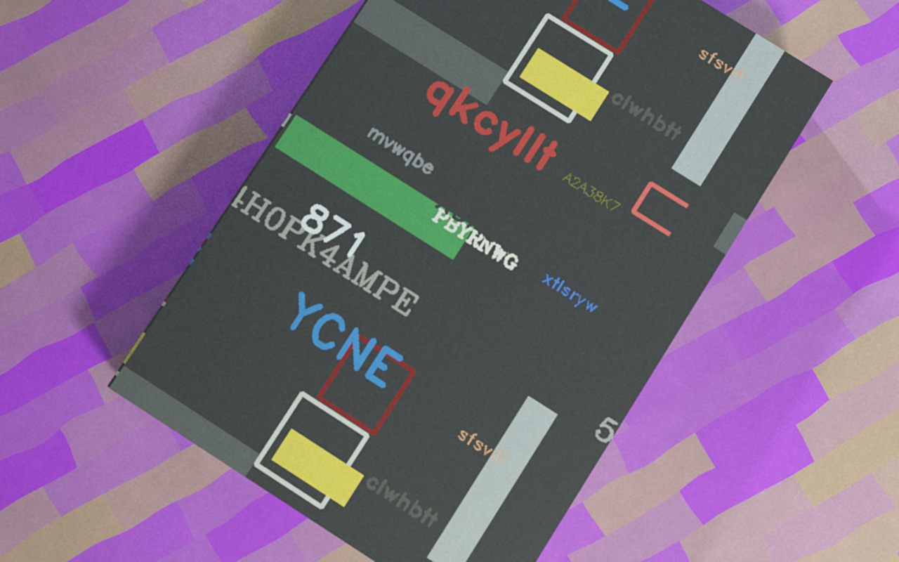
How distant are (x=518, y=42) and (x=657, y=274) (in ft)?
0.24

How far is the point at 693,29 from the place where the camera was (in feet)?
1.10

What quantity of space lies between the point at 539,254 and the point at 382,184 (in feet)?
0.15

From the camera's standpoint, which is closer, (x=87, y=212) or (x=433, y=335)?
(x=433, y=335)

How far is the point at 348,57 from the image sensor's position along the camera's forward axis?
333 millimetres

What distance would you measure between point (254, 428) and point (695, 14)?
16.5cm

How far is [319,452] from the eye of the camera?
1.053 feet

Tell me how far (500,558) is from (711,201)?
0.365ft

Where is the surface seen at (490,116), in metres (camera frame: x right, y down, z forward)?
(0.011, -0.045, 0.331)

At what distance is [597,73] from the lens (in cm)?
33.3

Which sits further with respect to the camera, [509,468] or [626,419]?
[626,419]

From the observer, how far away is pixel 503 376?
32.3 cm

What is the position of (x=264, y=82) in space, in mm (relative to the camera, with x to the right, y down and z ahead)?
(-54, -58, 354)

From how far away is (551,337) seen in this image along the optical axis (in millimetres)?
325

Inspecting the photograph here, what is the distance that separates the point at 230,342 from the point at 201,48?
91 mm

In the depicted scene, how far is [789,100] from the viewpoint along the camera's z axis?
1.090 feet

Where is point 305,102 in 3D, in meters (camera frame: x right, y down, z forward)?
(-0.039, -0.049, 0.331)

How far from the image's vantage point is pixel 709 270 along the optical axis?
1.072 ft

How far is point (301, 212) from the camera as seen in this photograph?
12.91 inches

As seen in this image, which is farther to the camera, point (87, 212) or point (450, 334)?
point (87, 212)

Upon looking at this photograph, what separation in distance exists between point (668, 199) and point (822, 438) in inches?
3.23
